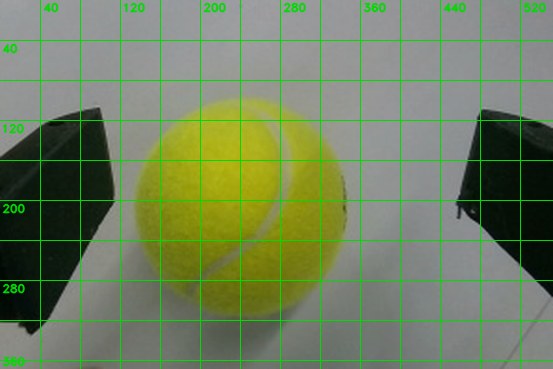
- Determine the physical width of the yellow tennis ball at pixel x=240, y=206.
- About 5.8 cm, judging by the image.
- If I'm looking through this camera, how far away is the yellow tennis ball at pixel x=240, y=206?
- 9.8 cm.
